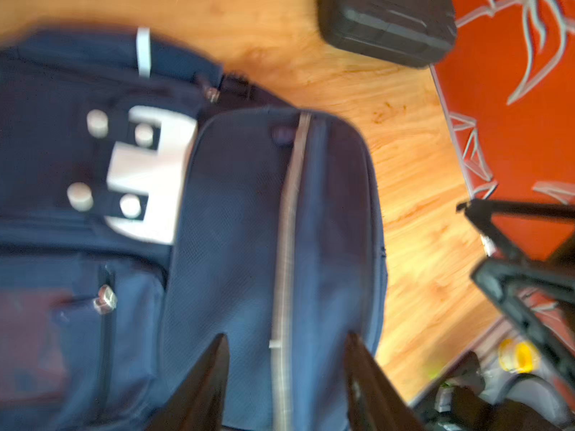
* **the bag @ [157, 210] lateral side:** left
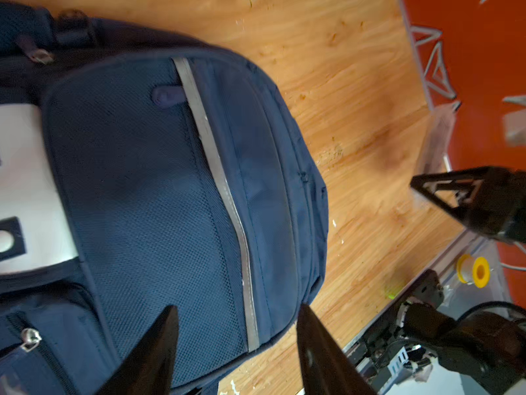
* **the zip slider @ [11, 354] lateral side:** left
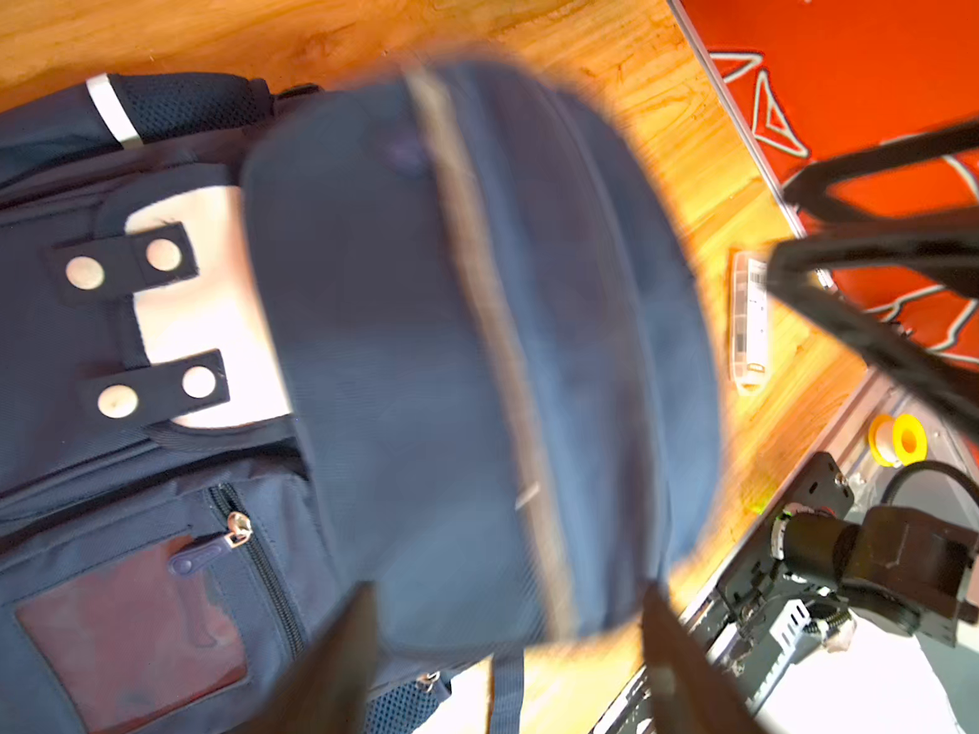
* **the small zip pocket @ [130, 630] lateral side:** left
